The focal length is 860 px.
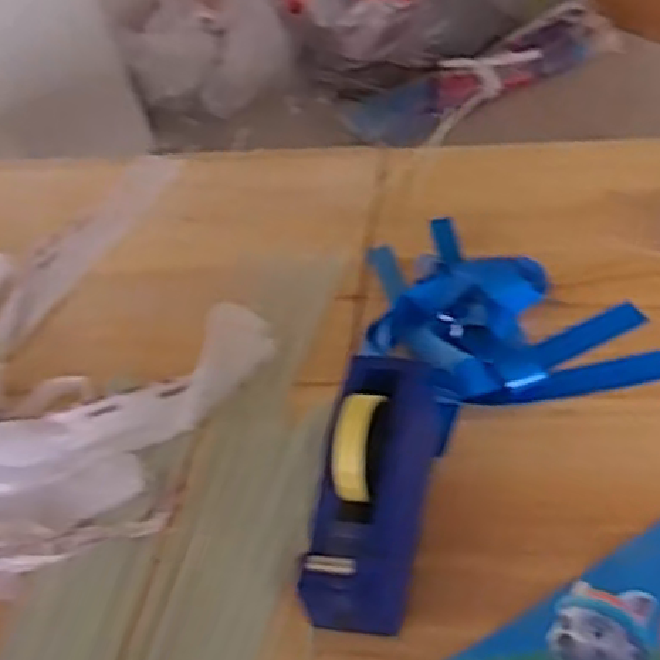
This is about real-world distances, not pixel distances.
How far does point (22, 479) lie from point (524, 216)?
54.4 cm

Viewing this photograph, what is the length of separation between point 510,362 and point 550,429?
7.2 centimetres

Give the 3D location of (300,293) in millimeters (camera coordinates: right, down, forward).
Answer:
(-25, -34, 885)

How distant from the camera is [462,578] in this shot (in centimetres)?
64.3

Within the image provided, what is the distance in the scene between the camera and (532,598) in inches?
24.65

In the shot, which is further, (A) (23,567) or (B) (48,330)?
(B) (48,330)

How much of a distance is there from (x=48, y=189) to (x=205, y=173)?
0.582 feet

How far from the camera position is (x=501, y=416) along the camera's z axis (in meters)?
0.738

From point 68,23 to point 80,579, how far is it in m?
1.355

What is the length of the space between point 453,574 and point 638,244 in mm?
420

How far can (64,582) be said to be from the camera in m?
0.708

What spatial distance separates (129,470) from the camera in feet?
2.493

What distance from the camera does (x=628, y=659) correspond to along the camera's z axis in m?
0.576

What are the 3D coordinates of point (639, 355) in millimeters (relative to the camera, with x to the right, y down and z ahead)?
(287, 22, 762)

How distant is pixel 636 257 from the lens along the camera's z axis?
85.6 cm

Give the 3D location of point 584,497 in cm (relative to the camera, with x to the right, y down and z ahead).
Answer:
(21.1, 13.8, 67.7)

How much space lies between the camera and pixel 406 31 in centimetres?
185.5

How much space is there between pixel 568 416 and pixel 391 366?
0.579 feet

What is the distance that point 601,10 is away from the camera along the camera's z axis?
196.7cm
